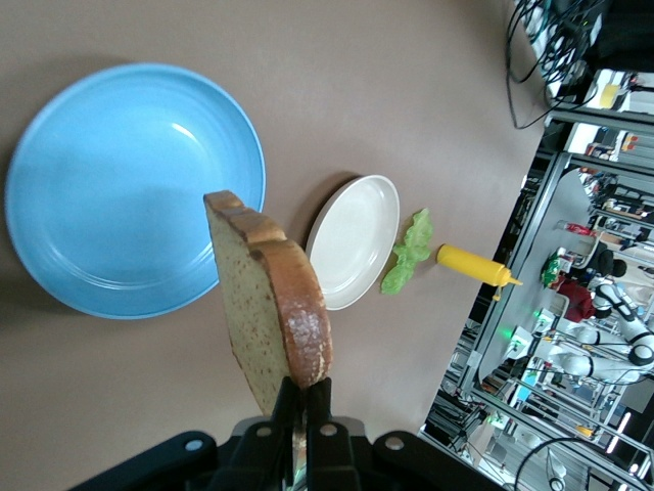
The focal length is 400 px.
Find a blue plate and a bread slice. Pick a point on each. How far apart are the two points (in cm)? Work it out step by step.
Blue plate: at (117, 163), depth ≈ 28.8 cm
Bread slice: at (278, 322), depth ≈ 14.4 cm
Offset across the image ≈ 16.4 cm
Depth offset = 28.8 - 14.4 = 14.4 cm
Total distance = √(offset across the image² + depth offset²) = √(16.4² + 14.4²) = 21.8 cm
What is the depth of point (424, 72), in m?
0.570
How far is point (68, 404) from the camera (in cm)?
33.6
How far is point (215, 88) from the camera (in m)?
0.306
